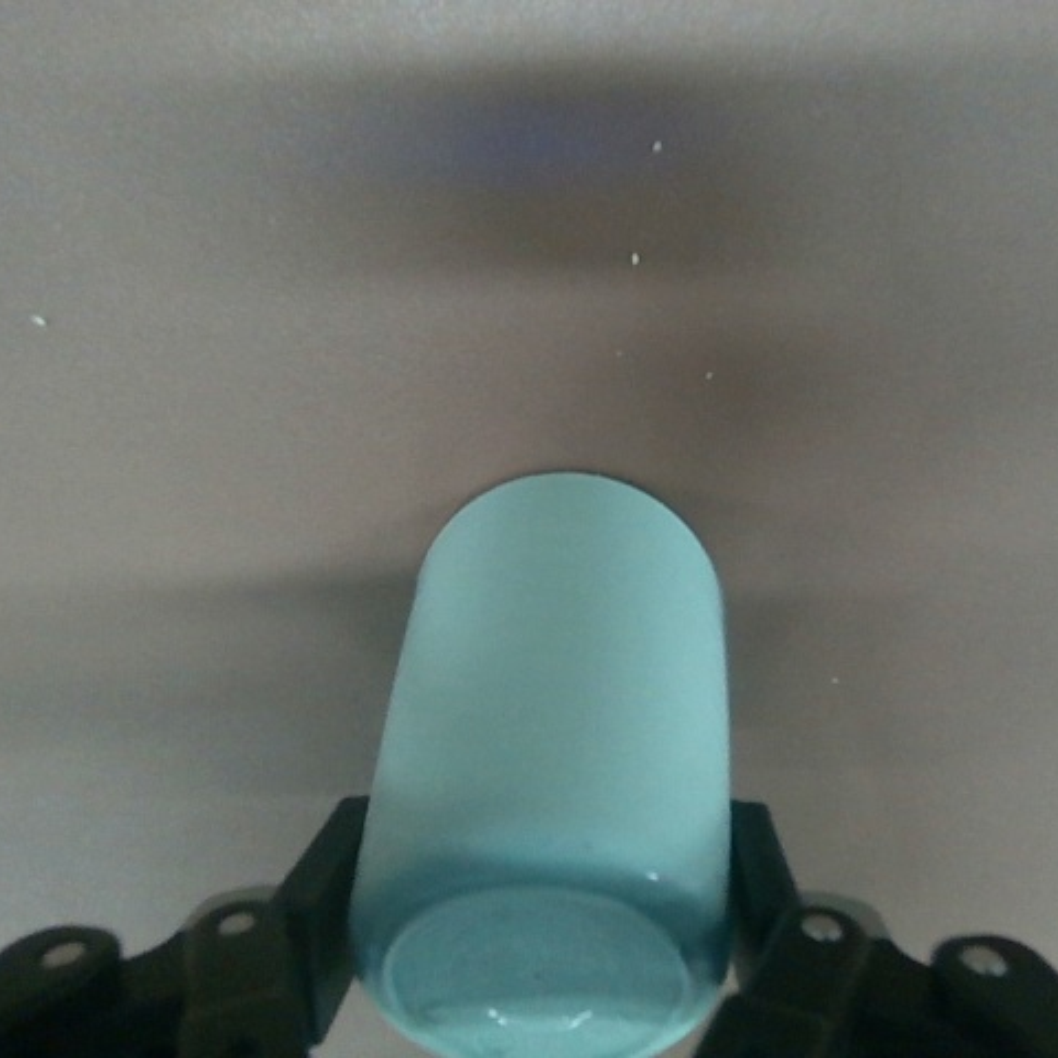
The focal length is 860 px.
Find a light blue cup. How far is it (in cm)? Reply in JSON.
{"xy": [538, 902], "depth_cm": 11.2}
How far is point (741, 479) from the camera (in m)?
0.171
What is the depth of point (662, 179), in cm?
14.3
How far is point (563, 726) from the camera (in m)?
0.124
